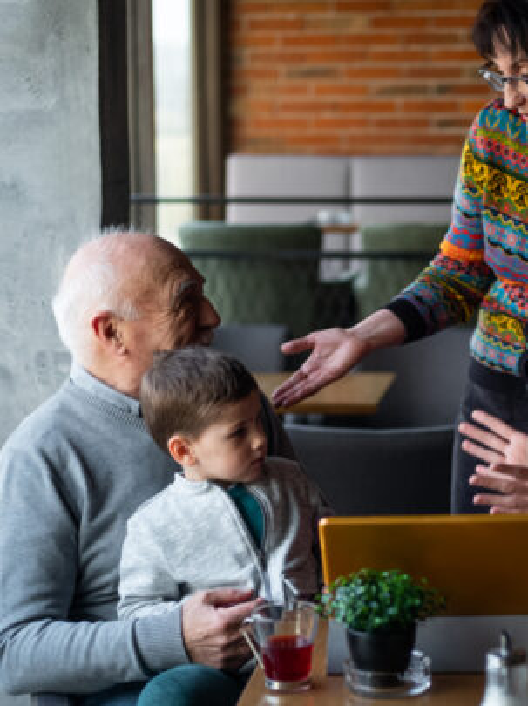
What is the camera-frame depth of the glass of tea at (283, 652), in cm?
149.7
